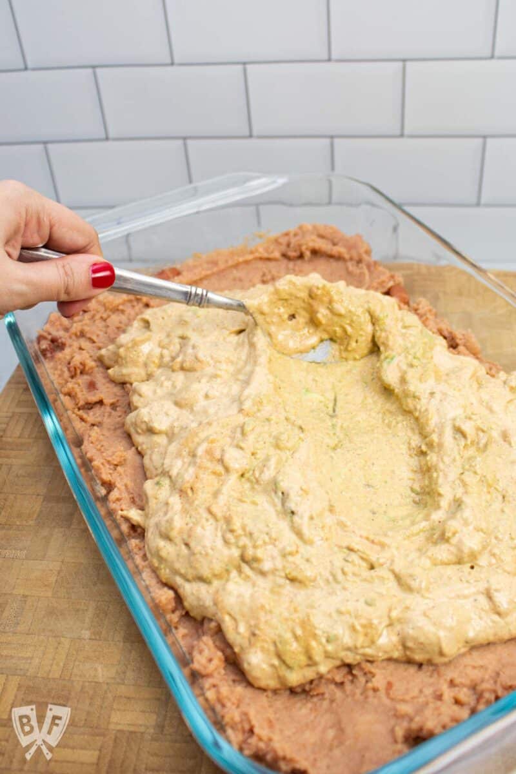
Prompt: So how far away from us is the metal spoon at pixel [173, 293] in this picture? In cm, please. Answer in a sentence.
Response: The range from the camera to the metal spoon at pixel [173, 293] is 55.9 cm.

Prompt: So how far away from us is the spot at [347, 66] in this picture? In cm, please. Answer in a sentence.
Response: The range from the camera to the spot at [347, 66] is 73.4 cm.

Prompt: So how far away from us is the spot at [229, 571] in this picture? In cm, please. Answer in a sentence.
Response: The range from the camera to the spot at [229, 571] is 49.2 cm.

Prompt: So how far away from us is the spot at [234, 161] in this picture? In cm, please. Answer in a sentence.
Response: The range from the camera to the spot at [234, 161] is 79.3 cm.

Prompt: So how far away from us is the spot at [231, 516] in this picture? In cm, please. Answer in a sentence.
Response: The range from the camera to the spot at [231, 516] is 50.0 cm.

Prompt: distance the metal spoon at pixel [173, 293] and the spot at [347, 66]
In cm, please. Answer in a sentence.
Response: Between the metal spoon at pixel [173, 293] and the spot at [347, 66], the distance is 25.7 cm.

